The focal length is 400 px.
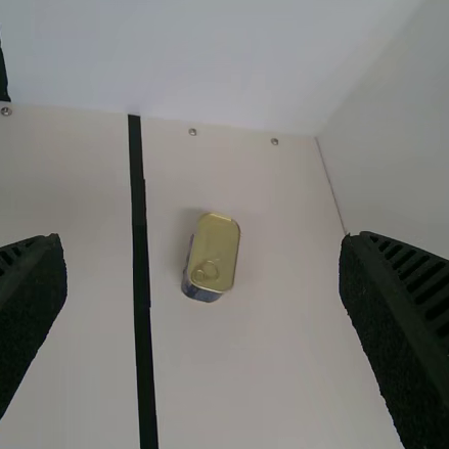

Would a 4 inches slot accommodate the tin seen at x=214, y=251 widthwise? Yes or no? yes
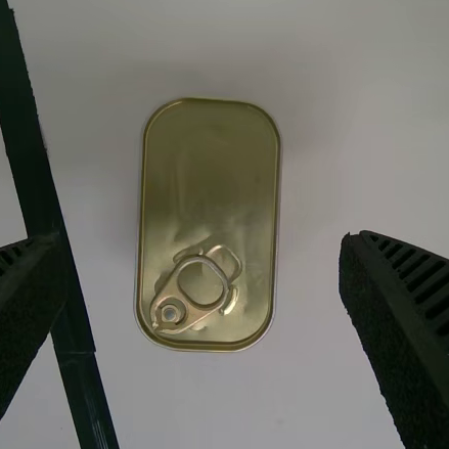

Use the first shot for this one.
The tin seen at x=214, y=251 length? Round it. about 4 inches
